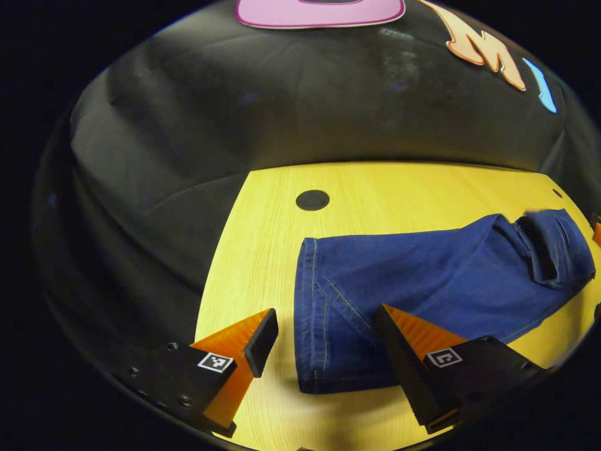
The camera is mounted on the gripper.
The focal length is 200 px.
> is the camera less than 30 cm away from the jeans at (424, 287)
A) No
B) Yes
B) Yes
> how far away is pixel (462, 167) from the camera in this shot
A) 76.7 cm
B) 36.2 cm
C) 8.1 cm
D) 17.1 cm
B) 36.2 cm
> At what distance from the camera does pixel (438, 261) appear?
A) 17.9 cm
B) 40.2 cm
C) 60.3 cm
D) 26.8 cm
A) 17.9 cm
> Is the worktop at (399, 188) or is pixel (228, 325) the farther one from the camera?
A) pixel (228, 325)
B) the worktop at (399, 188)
B) the worktop at (399, 188)
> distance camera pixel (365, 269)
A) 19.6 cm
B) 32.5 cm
A) 19.6 cm
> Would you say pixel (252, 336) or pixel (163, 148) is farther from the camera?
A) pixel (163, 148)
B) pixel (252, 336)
A) pixel (163, 148)
